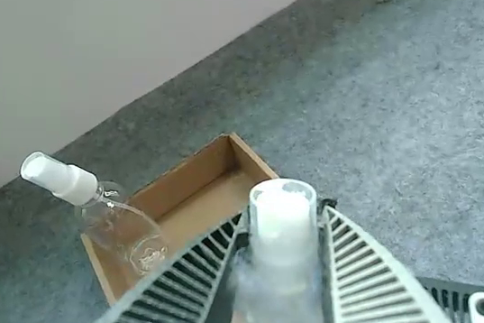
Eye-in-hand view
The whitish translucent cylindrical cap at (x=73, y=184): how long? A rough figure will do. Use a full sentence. Tip to tip, the whitish translucent cylindrical cap at (x=73, y=184) measures about 46 mm.
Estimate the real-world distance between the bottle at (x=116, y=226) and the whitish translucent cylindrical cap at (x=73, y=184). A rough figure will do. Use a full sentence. Taking depth into account, the bottle at (x=116, y=226) and the whitish translucent cylindrical cap at (x=73, y=184) are 57 mm apart.
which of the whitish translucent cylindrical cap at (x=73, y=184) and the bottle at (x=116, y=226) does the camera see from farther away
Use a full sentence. Of the whitish translucent cylindrical cap at (x=73, y=184) and the bottle at (x=116, y=226), the more distant from the viewpoint is the bottle.
